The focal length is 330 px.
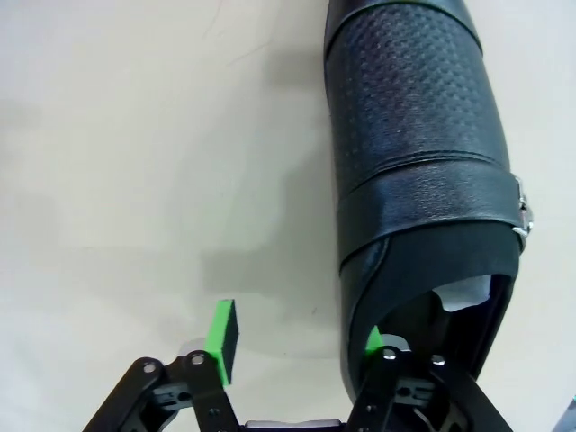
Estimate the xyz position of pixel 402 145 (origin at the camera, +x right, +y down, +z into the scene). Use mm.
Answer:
(37, -24, 101)

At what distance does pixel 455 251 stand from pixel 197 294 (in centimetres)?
15.7

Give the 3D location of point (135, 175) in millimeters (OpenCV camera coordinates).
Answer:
(-90, -25, 174)

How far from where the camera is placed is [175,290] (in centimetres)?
19.6

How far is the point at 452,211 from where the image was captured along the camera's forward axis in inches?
3.58

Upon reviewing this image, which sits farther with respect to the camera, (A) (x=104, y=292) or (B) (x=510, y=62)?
(A) (x=104, y=292)

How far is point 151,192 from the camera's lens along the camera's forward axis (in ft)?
0.582

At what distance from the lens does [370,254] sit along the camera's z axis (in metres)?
0.094

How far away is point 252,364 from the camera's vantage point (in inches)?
8.45

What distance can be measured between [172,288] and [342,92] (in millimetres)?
154

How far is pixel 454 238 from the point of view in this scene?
0.090 m

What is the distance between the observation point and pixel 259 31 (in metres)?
0.154

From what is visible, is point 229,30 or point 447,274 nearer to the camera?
point 447,274

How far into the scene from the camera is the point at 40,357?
214 millimetres

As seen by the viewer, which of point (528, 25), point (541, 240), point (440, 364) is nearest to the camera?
point (440, 364)

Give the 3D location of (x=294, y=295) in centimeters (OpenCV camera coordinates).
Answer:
(0.3, 4.8, 19.9)

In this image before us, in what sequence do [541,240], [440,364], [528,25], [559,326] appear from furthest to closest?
[559,326], [541,240], [528,25], [440,364]

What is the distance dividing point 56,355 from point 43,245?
0.106 metres

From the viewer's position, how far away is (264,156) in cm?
17.4

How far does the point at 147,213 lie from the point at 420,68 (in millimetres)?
161

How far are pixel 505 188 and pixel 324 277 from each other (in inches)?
4.84

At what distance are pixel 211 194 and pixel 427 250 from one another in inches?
4.88

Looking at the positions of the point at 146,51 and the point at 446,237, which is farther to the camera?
the point at 146,51
